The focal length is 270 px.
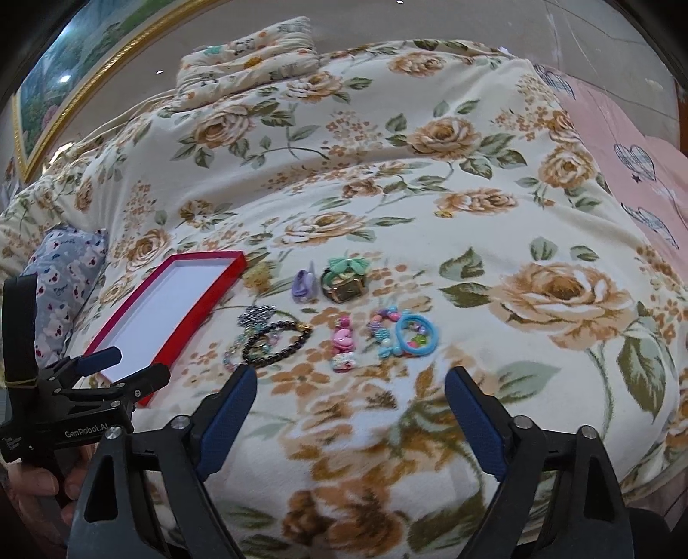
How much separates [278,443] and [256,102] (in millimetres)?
744

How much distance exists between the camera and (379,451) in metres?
0.155

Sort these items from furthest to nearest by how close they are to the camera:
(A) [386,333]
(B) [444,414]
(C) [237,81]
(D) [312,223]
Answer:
(C) [237,81] → (D) [312,223] → (A) [386,333] → (B) [444,414]

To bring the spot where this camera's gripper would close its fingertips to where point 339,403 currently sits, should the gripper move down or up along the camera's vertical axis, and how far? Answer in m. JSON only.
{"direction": "down", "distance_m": 0.044}

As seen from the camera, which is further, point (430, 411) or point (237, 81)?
point (237, 81)

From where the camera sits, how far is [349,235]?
15.84 inches

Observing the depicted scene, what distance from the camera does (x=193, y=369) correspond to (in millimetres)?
263

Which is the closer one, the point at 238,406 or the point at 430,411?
the point at 238,406

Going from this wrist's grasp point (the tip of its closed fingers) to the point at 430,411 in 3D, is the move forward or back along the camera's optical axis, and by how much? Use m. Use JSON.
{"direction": "forward", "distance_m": 0.039}

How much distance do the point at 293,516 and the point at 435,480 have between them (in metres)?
0.099

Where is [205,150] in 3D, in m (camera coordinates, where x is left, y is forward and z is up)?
(0.384, 0.554, 0.386)

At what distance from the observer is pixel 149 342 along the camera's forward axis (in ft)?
1.027

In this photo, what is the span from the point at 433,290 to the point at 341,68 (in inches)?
26.25

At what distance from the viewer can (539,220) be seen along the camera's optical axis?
33.6 centimetres

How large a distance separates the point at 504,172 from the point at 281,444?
2.150 feet

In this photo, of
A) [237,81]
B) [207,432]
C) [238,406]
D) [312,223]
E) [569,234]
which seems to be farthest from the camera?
[237,81]

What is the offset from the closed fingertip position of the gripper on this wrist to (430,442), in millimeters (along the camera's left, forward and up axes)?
(-54, 25, -64)

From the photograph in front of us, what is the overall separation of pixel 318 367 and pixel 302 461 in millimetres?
86

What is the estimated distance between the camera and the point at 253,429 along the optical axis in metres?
0.177

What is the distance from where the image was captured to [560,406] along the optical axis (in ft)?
0.450

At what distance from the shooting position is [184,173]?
0.564 metres

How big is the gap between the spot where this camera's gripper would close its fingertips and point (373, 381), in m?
0.077

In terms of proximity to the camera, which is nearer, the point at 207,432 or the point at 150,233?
the point at 207,432

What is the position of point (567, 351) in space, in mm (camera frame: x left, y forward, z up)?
(-186, 165, -48)

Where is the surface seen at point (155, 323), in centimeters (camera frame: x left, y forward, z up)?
(32.0, 34.9, -4.6)

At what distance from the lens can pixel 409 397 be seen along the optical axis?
0.179 m

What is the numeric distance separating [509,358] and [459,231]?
221mm
